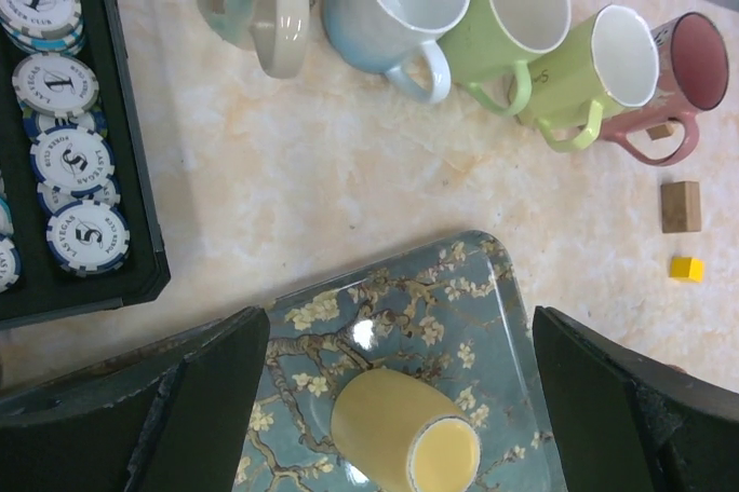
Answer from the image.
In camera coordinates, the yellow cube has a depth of 0.56m.
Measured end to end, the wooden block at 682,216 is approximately 0.06m.
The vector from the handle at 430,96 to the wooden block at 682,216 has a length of 0.38m.
